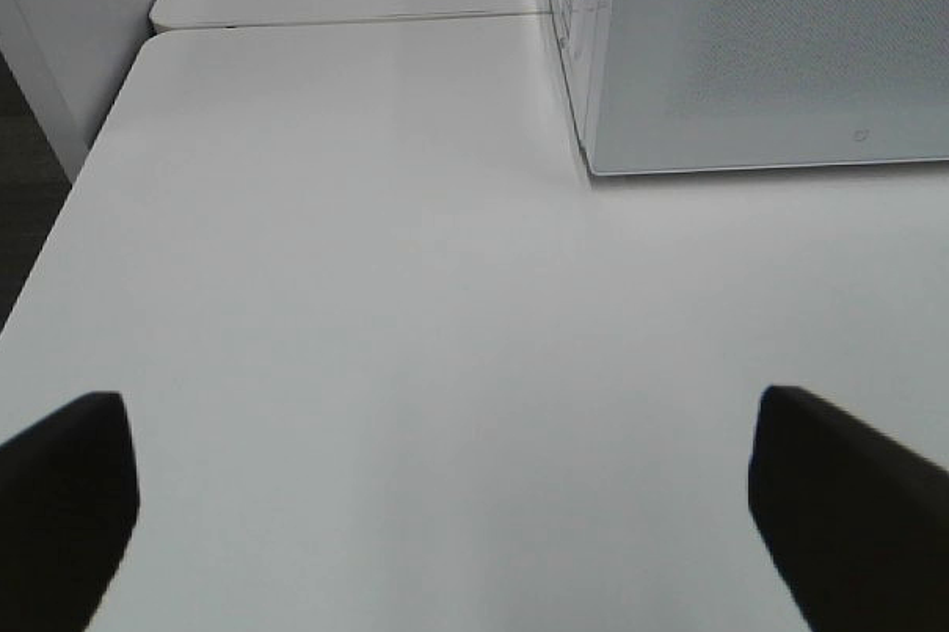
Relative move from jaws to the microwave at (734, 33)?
6.9 inches right, 1.0 inches up, 14.3 inches forward.
